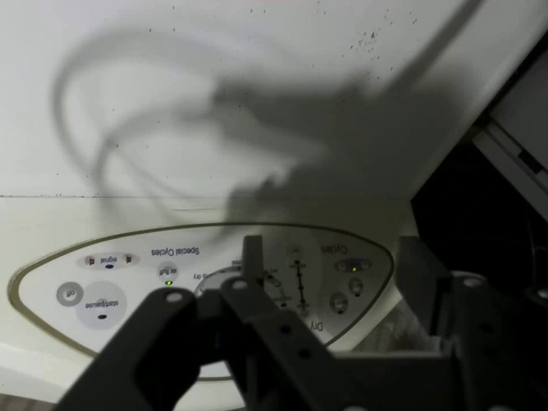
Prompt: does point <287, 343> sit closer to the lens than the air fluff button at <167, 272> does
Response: yes

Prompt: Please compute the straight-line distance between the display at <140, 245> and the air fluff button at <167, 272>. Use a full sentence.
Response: A straight line from the display at <140, 245> to the air fluff button at <167, 272> would be 3.2 centimetres long.

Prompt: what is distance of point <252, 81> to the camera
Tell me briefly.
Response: Looking through the camera, point <252, 81> is about 31.5 centimetres away.

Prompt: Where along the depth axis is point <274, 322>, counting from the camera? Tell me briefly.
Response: The distance between the lens and point <274, 322> is 9.8 centimetres.

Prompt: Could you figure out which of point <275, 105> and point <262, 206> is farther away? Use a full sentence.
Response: Comparing point <275, 105> with point <262, 206>, the object at greater depth is point <262, 206>.

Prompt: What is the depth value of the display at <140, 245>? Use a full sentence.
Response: From where the picture was taken, the display at <140, 245> is about 35.1 centimetres away.

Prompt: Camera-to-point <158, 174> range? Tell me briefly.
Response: The distance from the camera to point <158, 174> is 35.2 centimetres.

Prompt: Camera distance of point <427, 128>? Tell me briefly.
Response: Point <427, 128> is at a depth of 42.0 centimetres.

